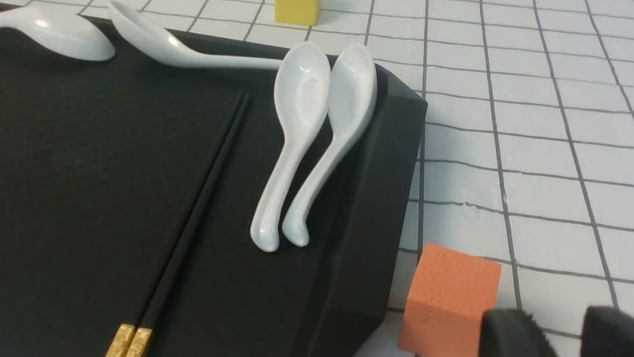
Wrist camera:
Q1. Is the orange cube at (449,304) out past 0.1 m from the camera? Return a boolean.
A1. True

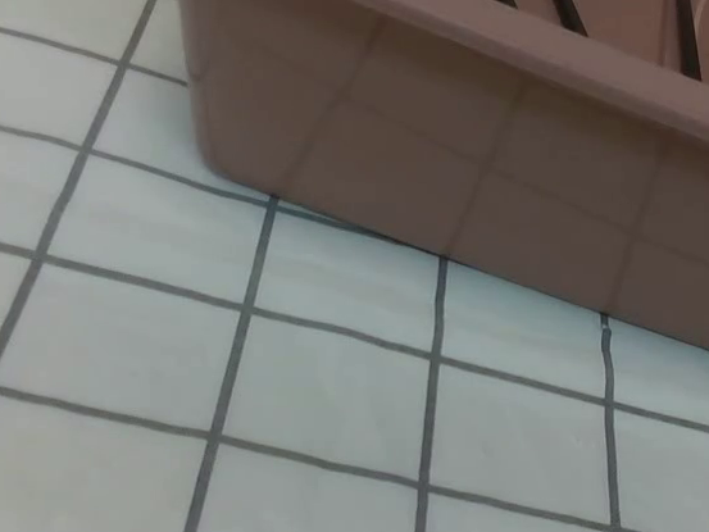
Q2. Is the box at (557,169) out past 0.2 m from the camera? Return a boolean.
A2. True

